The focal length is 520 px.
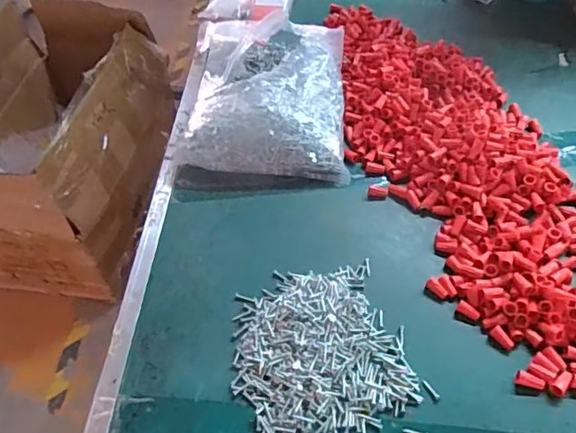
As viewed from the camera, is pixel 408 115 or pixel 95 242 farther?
pixel 95 242

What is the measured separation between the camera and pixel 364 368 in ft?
1.52

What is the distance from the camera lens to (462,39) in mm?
775

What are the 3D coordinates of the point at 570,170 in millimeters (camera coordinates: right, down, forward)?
(335, -54, 615)

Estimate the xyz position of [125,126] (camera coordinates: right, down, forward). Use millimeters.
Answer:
(-394, -218, 1251)

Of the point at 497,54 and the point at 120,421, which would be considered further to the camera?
the point at 497,54

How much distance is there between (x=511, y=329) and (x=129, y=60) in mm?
1142

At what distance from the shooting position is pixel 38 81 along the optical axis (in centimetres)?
152.6

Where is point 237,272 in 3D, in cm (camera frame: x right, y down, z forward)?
(-5.3, 5.8, 53.6)

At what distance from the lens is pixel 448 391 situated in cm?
45.1

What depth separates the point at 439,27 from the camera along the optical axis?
79.2 centimetres

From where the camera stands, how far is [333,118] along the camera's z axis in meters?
0.63

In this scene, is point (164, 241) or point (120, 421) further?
point (164, 241)

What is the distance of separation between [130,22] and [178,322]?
1.12m

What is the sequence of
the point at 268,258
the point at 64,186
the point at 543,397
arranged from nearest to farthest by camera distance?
1. the point at 543,397
2. the point at 268,258
3. the point at 64,186

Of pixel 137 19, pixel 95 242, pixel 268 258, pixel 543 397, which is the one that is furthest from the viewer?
pixel 137 19

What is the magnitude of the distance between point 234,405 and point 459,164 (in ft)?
1.15

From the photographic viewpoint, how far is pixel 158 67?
1416mm

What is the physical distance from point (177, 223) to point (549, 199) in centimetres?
41.4

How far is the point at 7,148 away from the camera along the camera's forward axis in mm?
1289

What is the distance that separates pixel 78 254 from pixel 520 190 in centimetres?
98.4

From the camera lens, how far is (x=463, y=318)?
1.630 ft

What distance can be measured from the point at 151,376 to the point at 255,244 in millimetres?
171
